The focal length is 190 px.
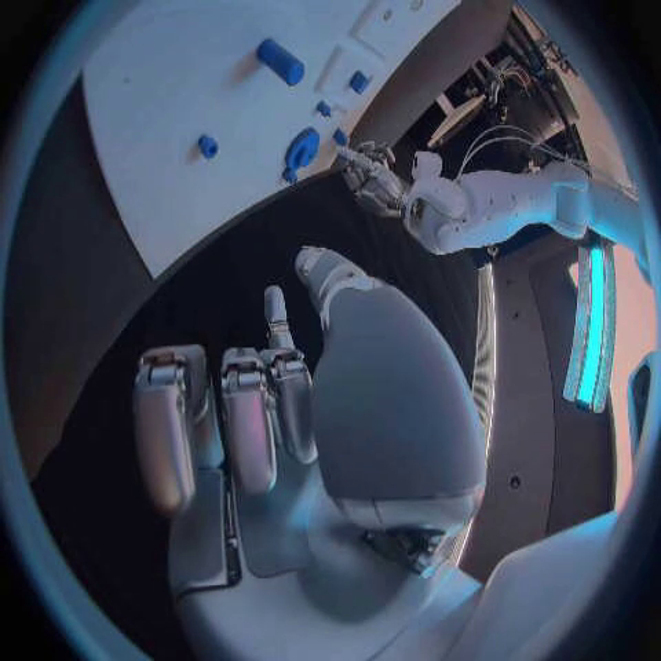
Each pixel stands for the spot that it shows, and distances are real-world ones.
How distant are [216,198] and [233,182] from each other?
0.085 ft

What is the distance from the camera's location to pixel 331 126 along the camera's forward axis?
0.236m

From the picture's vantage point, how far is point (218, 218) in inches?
8.53

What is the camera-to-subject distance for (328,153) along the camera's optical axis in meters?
0.310

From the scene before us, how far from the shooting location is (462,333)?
4.370 feet

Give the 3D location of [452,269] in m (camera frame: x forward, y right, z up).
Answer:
(1.441, 1.172, 0.445)

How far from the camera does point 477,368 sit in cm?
136.1

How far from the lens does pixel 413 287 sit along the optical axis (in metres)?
1.069

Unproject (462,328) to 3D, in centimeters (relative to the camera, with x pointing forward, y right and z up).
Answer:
(134.8, 118.2, 0.8)

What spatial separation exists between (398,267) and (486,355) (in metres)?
1.253

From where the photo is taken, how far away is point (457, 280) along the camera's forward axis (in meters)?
1.460

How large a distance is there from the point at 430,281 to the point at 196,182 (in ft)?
4.539

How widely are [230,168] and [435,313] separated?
132.9cm

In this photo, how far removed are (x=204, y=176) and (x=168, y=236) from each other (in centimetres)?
6.8

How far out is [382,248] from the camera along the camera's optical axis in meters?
0.988

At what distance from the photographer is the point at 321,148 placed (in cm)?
27.6

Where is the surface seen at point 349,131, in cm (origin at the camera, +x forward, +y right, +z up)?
(28.5, 4.8, 31.0)

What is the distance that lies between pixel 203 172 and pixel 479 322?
225.5 cm
